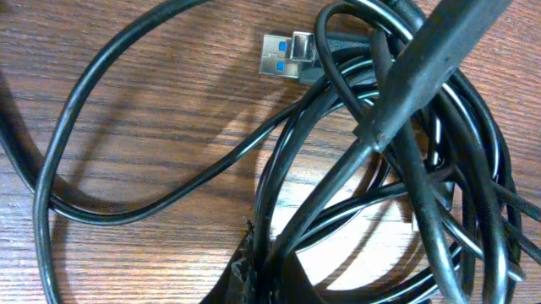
Which is farther from the spot the photo was taken from, the point at 224,182 or the point at 483,92?
A) the point at 224,182
B) the point at 483,92

B)

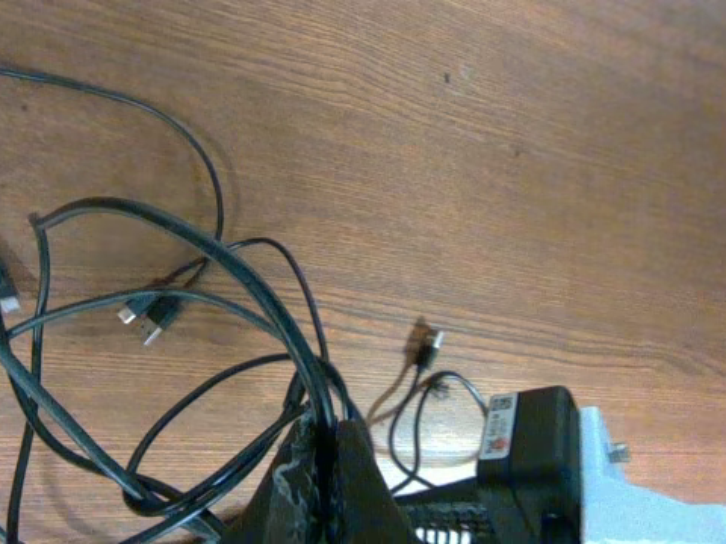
Which is farther from the spot the photo was taken from, the point at 171,256 or the point at 457,367?
A) the point at 171,256
B) the point at 457,367

B)

